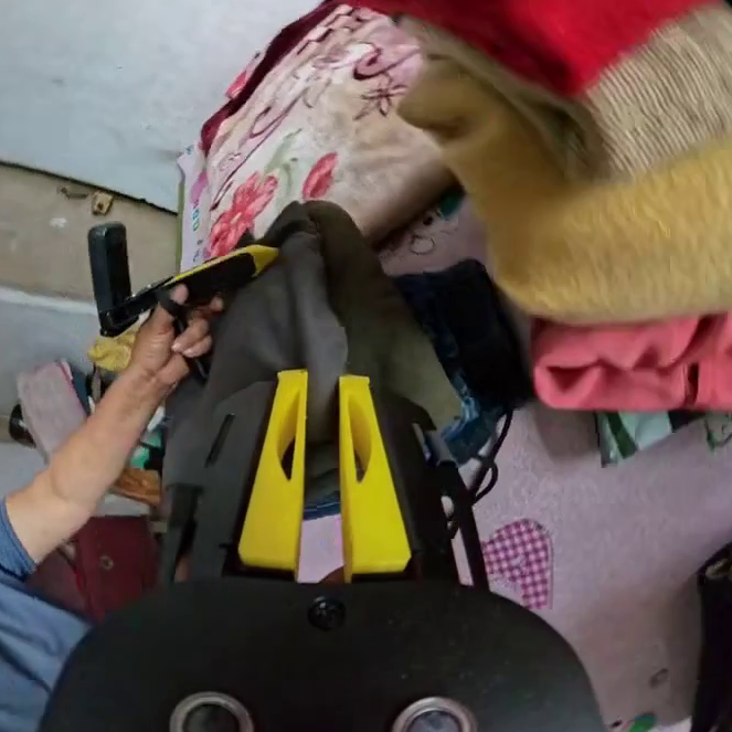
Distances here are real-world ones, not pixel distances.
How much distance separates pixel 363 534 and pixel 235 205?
738 mm

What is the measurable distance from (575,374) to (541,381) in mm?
28

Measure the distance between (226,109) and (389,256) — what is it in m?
1.101

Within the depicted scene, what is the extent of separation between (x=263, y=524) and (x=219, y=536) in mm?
10

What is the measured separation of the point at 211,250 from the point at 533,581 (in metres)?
0.802

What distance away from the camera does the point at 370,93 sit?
16.09 inches

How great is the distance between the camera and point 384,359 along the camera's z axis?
20.2 cm

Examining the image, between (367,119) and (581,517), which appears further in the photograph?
(367,119)

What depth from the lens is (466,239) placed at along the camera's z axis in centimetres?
31.4

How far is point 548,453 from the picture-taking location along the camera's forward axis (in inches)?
9.76

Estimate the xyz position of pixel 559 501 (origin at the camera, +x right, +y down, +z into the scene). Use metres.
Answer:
(0.175, 0.117, 0.234)

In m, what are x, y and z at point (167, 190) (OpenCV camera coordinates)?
(-0.906, -0.843, 1.127)

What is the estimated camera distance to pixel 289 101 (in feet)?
1.898

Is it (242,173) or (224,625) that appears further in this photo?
(242,173)

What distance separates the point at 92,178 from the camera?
0.762 meters

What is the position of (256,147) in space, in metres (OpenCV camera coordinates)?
(-0.252, -0.544, 0.624)

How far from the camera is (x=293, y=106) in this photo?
560mm

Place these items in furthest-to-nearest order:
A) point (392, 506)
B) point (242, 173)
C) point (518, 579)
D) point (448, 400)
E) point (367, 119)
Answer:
point (242, 173)
point (367, 119)
point (518, 579)
point (448, 400)
point (392, 506)

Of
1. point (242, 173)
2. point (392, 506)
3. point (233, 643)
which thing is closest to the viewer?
point (233, 643)

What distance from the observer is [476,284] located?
0.261 m

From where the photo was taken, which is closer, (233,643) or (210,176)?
(233,643)

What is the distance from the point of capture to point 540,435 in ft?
0.835

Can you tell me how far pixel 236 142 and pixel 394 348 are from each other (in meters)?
0.905
